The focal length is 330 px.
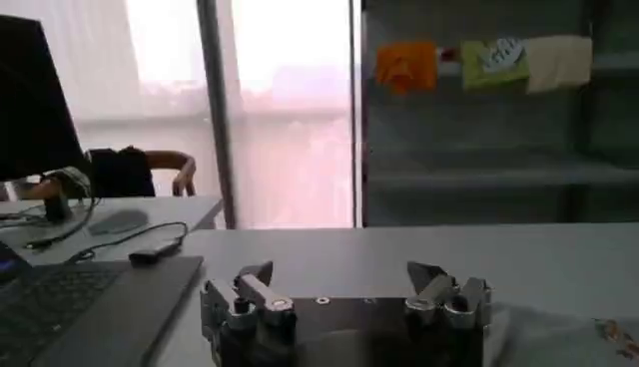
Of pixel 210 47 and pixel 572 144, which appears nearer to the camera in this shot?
pixel 572 144

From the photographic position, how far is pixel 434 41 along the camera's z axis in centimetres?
135.5

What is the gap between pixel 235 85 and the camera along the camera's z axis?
1.654 m

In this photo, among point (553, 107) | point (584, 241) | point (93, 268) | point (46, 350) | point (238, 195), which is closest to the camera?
point (46, 350)

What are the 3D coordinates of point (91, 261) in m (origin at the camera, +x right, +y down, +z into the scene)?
(-0.336, 0.109, 0.479)

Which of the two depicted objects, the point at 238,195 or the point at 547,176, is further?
the point at 238,195

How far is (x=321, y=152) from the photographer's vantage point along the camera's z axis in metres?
1.687

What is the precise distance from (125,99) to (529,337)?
6.496 ft

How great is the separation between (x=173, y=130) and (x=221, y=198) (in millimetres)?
1179

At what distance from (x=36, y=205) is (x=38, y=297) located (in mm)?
507

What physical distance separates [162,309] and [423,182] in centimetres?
90.8

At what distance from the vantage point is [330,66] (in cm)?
156.7

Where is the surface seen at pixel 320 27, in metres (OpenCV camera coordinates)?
(0.002, -0.744, 1.523)

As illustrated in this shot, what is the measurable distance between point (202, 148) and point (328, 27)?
2.941 ft

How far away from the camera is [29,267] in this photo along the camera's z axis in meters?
0.464

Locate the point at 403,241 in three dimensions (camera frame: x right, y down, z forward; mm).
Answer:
(134, 87, 531)

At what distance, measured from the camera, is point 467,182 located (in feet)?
3.553

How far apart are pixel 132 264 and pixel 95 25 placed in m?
1.721

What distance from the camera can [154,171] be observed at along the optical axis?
1759 millimetres

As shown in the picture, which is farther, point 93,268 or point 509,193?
point 509,193

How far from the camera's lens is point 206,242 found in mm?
556

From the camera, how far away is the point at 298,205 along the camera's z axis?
5.854 feet

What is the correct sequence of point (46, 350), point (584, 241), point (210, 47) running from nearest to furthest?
point (46, 350) → point (584, 241) → point (210, 47)
